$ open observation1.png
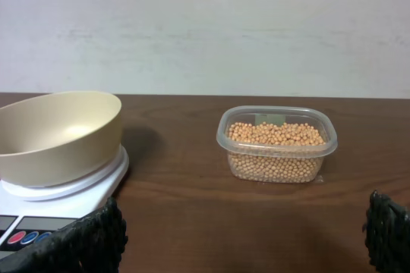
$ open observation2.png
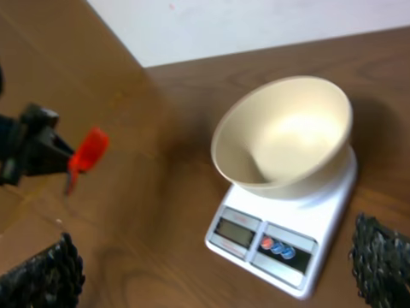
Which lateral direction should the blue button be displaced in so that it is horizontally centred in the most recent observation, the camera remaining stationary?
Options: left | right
left
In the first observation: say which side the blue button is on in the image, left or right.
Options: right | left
left
